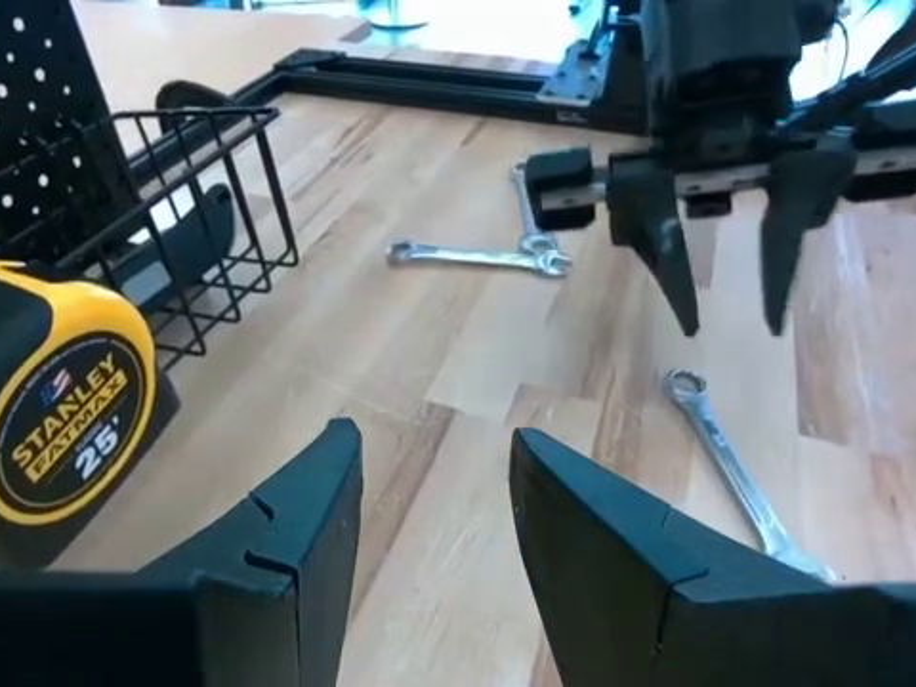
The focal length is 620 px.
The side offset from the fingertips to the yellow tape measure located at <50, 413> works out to 10 cm left.
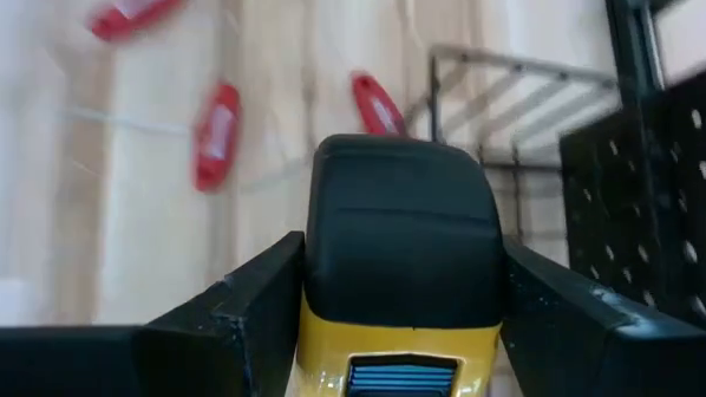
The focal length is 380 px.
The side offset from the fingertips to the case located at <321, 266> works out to 2 cm left.
